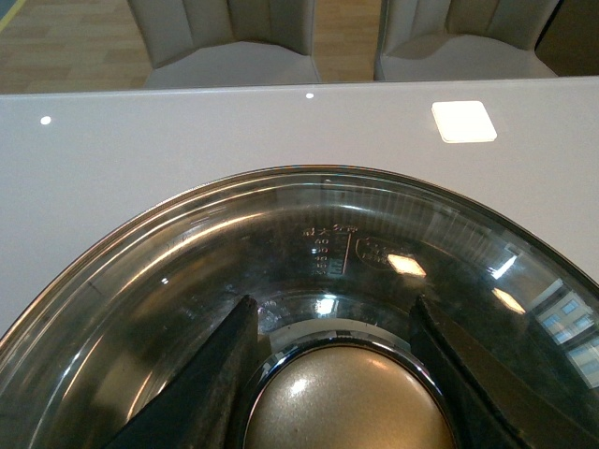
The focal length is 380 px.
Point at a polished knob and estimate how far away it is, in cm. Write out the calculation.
Location: (342, 403)
Edges: (259, 397), (431, 397)
Span in pixels = 431 − 259 = 172 px
Actual span ≈ 3.5 cm
Distance = focal length × actual span ÷ span in pixels = 380 × 3.5 ÷ 172 = 7.7 cm
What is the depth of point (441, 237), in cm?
17.6
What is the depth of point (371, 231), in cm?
18.3
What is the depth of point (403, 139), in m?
0.41
